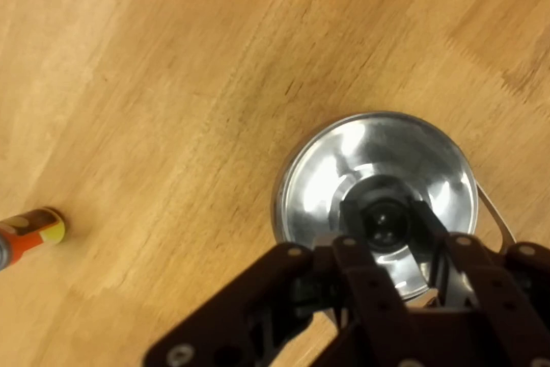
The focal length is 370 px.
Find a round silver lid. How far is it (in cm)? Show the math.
Location: (383, 144)
Opposite edges: (278, 185), (470, 168)
Size in pixels = sqrt((470 - 278)**2 + (185 - 168)**2) = 193 px
True size ~ 9.3 cm
Depth = focal length * true size / size in pixels = 370 * 9.3 / 193 = 17.8 cm
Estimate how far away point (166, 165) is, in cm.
26.2
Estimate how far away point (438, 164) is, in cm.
17.7
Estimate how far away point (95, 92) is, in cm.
25.3
